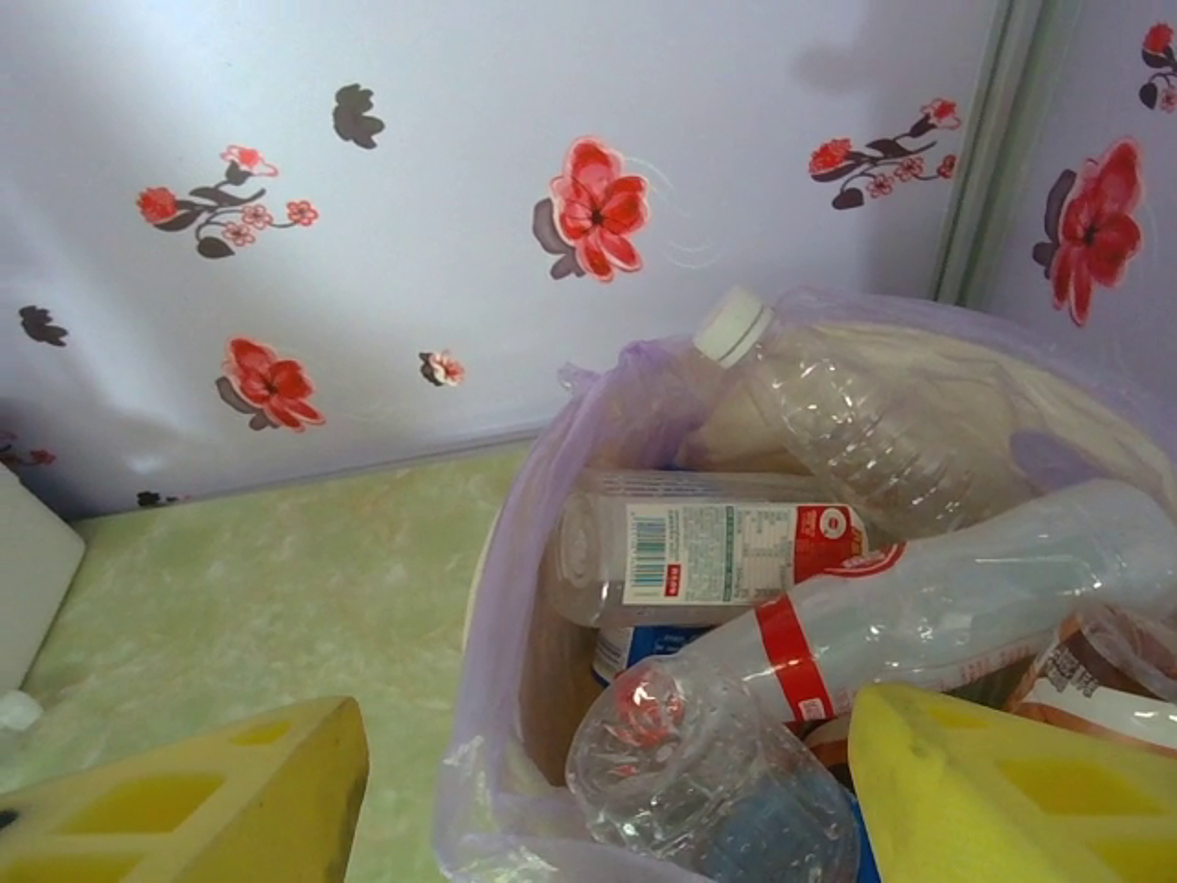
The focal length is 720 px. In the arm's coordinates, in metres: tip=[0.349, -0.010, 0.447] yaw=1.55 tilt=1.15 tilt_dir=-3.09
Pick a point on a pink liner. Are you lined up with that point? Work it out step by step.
Pink liner: at (506, 609)
Where the gripper would land, going straight down: below the image
Offset right in the image: about -0.055 m
Offset up in the image: about 0.086 m
Image right, in the arm's axes = (cos(yaw), sin(yaw)) = (cos(1.55), sin(1.55)) = (0.021, 1.000)
Image up, in the arm's axes = (-sin(yaw), cos(yaw)) = (-1.000, 0.021)
Move = offset right * image right + offset up * image up = -0.055 * (0.021, 1.000) + 0.086 * (-1.000, 0.021) = (-0.087, -0.053) m
Goal = tip + move = (0.349, -0.010) + (-0.087, -0.053) = (0.262, -0.063) m
Distance to move = sqrt((-0.087)^2 + (-0.053)^2) = 0.102 m
Lined up (within 0.02 m)? 0.102 >= 0.02, so no
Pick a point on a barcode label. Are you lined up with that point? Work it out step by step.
Barcode label: at (708, 541)
Where the gripper would land, going straight down: below the image
Offset right in the image: about 0.018 m
Offset up in the image: about 0.118 m
Image right, in the arm's axes = (cos(yaw), sin(yaw)) = (cos(1.55), sin(1.55)) = (0.021, 1.000)
Image up, in the arm's axes = (-sin(yaw), cos(yaw)) = (-1.000, 0.021)
Move = offset right * image right + offset up * image up = 0.018 * (0.021, 1.000) + 0.118 * (-1.000, 0.021) = (-0.118, 0.020) m
Goal = tip + move = (0.349, -0.010) + (-0.118, 0.020) = (0.231, 0.010) m
Distance to move = sqrt((-0.118)^2 + 0.020^2) = 0.120 m
Lined up (within 0.02 m)? 0.120 >= 0.02, so no
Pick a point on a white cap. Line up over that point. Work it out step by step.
White cap: at (734, 328)
Where the gripper would land, going straight down: below the image
Offset right in the image: about 0.040 m
Offset up in the image: about 0.196 m
Image right, in the arm's axes = (cos(yaw), sin(yaw)) = (cos(1.55), sin(1.55)) = (0.021, 1.000)
Image up, in the arm's axes = (-sin(yaw), cos(yaw)) = (-1.000, 0.021)
Move = offset right * image right + offset up * image up = 0.040 * (0.021, 1.000) + 0.196 * (-1.000, 0.021) = (-0.195, 0.044) m
Goal = tip + move = (0.349, -0.010) + (-0.195, 0.044) = (0.154, 0.034) m
Distance to move = sqrt((-0.195)^2 + 0.044^2) = 0.200 m
Lined up before moving (within 0.02 m)? 0.200 >= 0.02, so no
